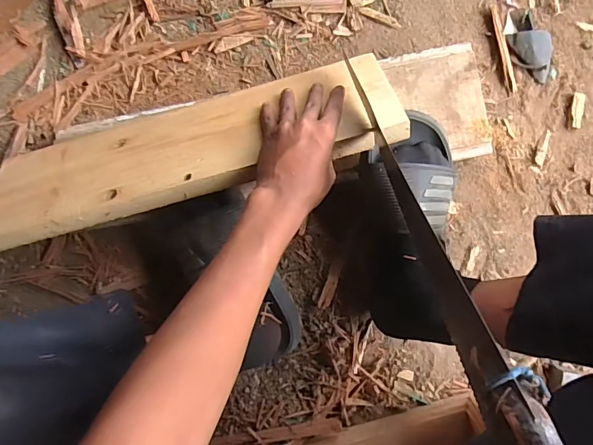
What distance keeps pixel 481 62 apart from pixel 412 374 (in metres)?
0.426

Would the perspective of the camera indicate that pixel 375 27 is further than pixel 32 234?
Yes

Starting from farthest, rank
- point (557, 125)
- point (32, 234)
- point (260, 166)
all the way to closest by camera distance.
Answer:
1. point (557, 125)
2. point (32, 234)
3. point (260, 166)

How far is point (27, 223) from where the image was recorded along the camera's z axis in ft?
1.503

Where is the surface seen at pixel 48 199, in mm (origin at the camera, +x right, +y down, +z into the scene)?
(-265, -25, 461)

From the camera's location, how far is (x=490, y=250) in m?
0.560

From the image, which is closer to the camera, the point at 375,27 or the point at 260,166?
the point at 260,166

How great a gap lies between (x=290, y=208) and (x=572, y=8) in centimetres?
50.3

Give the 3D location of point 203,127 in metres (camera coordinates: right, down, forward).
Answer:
(-0.102, -0.106, 0.466)

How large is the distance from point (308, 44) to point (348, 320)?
0.379 metres

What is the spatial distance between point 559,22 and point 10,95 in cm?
77.0

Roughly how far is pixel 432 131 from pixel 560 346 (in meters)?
0.238

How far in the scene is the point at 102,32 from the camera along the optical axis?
603 mm

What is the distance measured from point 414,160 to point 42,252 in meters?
0.512

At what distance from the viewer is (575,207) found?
1.796ft

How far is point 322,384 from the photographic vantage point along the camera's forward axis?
563 millimetres

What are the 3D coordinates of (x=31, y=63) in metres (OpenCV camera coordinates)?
(-0.380, -0.230, 0.607)

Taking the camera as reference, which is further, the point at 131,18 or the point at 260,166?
the point at 131,18

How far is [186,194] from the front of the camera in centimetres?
44.0

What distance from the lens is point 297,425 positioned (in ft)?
1.848

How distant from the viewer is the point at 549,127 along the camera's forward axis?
554mm

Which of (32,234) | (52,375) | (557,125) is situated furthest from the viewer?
(557,125)

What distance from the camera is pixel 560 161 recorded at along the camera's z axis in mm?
551
